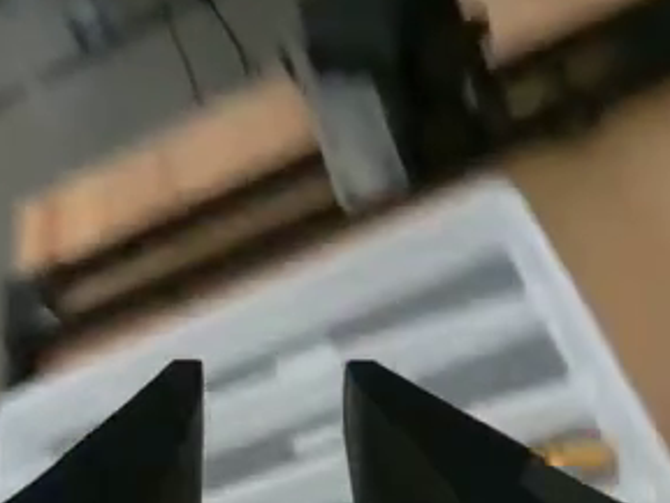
Which has the lower depth value, the surface at (x=263, y=499) or the surface at (x=91, y=93)? -> The surface at (x=263, y=499) is nearer.
What is the distance between the camera and the surface at (x=513, y=151)? -> 518 mm, roughly.
Based on this photo, what's the distance between the surface at (x=86, y=26) and the surface at (x=263, y=499)? -> Just about 2172 mm.
